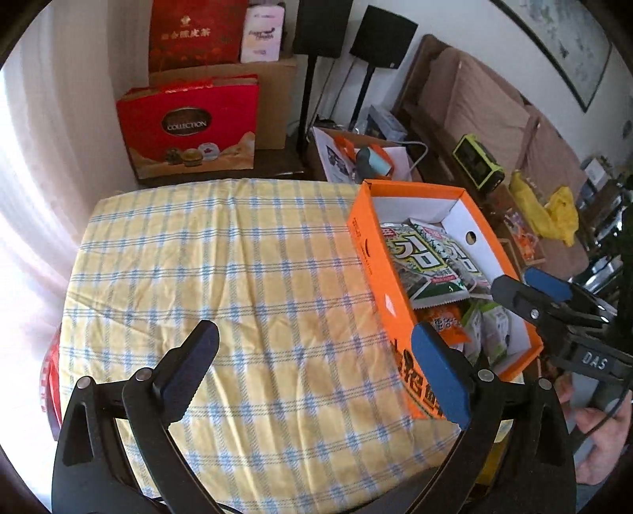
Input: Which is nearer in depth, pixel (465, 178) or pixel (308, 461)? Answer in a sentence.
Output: Comparing how far pixel (465, 178) and pixel (308, 461) are from the camera, the nearer is pixel (308, 461).
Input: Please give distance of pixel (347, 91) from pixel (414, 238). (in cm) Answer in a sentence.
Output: A straight line from pixel (347, 91) to pixel (414, 238) would be 86.5 centimeters long.
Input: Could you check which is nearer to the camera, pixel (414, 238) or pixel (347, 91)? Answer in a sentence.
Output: Comparing how far pixel (414, 238) and pixel (347, 91) are from the camera, the nearer is pixel (414, 238).
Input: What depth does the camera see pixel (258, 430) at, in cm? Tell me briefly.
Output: The picture puts pixel (258, 430) at a depth of 16.4 centimeters.
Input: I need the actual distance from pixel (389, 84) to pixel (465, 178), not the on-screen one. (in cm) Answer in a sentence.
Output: A straight line from pixel (389, 84) to pixel (465, 178) would be 64.0 centimeters long.
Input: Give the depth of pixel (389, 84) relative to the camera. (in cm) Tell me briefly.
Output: Looking through the camera, pixel (389, 84) is about 84.7 centimeters away.
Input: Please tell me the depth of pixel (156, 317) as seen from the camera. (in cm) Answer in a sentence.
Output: As far as I can tell, pixel (156, 317) is 20.0 centimeters from the camera.
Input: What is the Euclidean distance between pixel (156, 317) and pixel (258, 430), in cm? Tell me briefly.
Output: Straight-line distance, pixel (156, 317) to pixel (258, 430): 14.3 centimeters.
